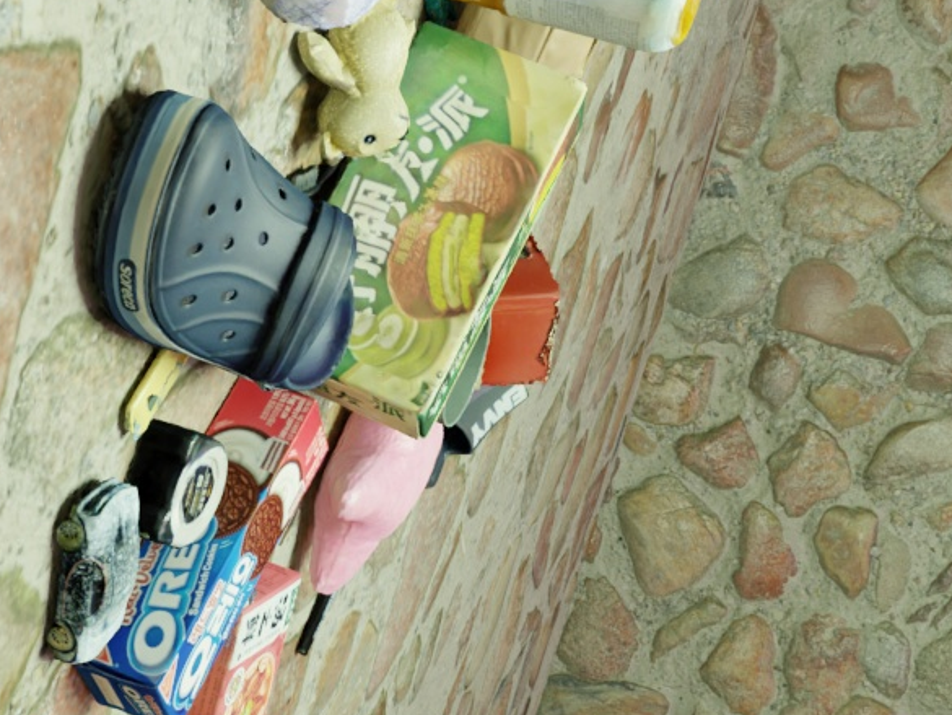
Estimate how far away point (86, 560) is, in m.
0.752
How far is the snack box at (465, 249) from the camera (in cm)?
92.3
